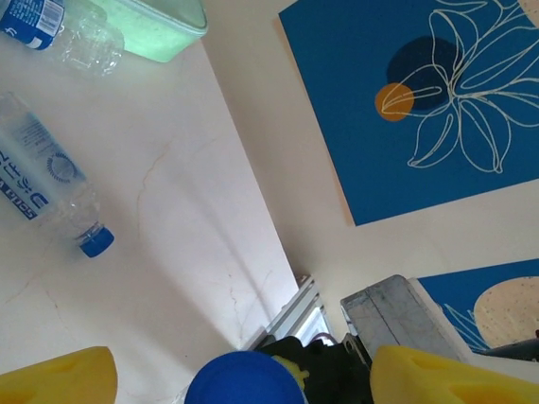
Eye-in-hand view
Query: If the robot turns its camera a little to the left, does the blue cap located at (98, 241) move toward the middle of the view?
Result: yes
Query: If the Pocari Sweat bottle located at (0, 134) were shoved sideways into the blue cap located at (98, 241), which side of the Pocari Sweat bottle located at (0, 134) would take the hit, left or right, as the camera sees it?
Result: right
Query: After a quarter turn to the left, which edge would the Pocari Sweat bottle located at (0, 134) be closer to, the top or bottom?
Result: bottom
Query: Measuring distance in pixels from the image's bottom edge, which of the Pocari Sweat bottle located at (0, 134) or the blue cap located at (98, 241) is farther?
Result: the Pocari Sweat bottle
